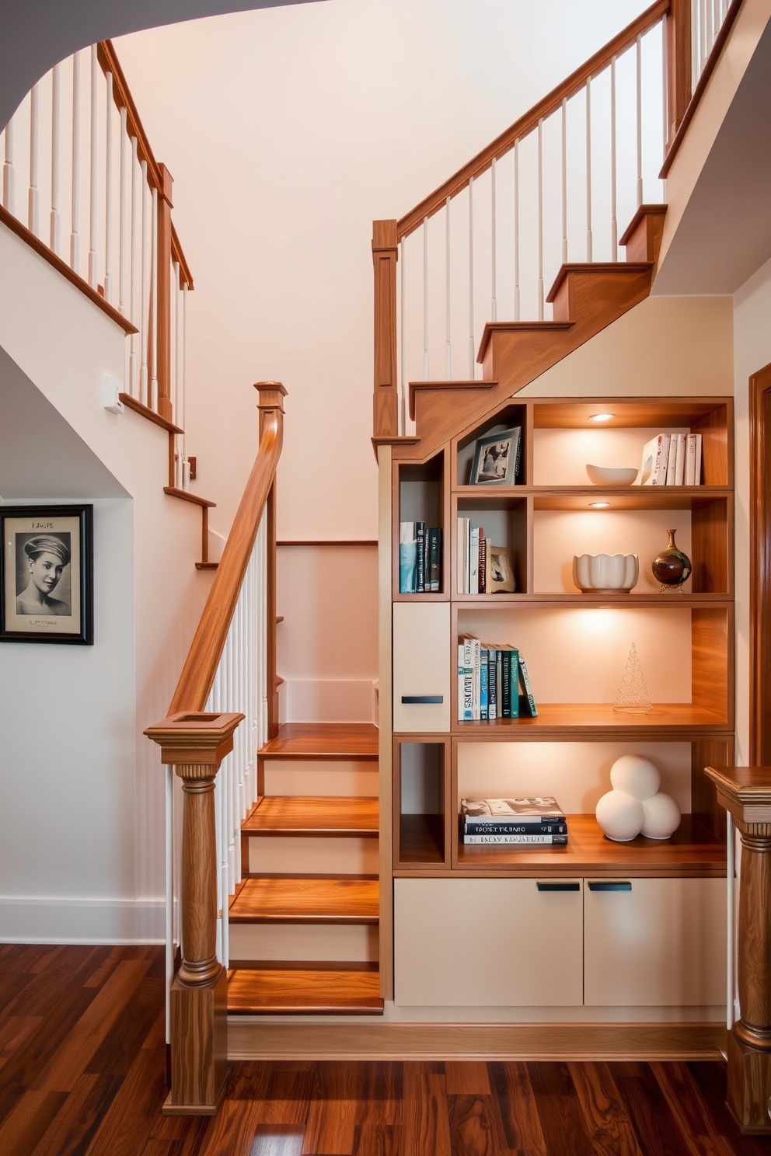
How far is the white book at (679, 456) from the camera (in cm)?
228.9
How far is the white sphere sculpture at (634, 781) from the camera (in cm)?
233.0
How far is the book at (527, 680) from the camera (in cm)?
230.5
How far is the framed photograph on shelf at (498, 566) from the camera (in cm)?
232.8
